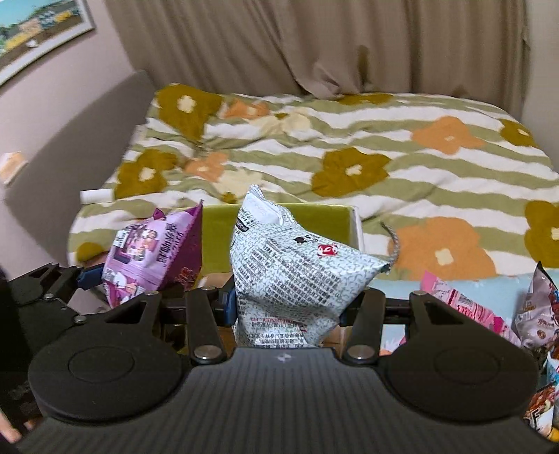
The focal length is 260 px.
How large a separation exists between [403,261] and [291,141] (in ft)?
1.876

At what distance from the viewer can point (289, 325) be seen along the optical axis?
4.05 inches

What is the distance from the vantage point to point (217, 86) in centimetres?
127.8

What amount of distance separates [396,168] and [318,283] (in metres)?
0.685

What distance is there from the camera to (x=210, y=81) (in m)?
1.256

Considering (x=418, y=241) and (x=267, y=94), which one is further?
(x=267, y=94)

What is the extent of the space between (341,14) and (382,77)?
0.350m

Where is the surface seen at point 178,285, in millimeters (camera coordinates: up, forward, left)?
(-56, 196, 86)

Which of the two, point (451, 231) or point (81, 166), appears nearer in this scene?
point (451, 231)

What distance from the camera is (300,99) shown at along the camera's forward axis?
44.97 inches

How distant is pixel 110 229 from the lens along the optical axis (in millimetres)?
673

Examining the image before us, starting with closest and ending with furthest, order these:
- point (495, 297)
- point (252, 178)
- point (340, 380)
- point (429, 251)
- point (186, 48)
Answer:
point (340, 380)
point (495, 297)
point (429, 251)
point (252, 178)
point (186, 48)

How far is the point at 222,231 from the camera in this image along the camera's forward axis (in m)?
0.340

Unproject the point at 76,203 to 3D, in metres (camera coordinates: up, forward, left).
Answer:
(0.060, 0.847, 0.877)

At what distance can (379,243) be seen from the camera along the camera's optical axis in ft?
1.876

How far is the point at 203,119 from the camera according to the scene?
0.980m

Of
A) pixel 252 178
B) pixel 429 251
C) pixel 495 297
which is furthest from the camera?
pixel 252 178

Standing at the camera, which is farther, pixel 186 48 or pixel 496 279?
pixel 186 48

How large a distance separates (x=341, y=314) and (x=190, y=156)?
103.1 centimetres

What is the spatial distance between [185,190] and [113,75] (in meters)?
0.982

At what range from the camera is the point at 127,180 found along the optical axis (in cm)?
86.2

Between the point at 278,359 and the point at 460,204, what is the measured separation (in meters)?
0.710

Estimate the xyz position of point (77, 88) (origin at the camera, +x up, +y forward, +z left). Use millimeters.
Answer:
(627, 850, 1002)
